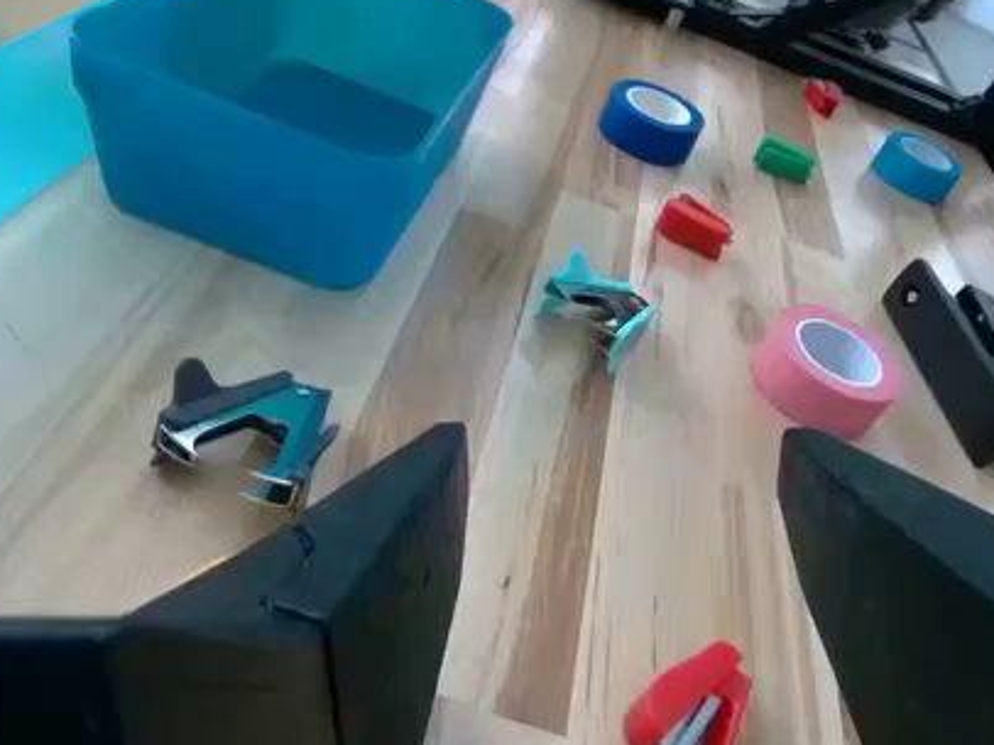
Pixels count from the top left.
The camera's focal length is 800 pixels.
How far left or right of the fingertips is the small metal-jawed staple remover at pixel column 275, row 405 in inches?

That's 3.8 inches left.

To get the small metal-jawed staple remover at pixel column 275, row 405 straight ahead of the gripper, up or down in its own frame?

You'd move down.

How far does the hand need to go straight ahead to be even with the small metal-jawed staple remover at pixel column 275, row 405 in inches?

Around 5.0 inches forward.

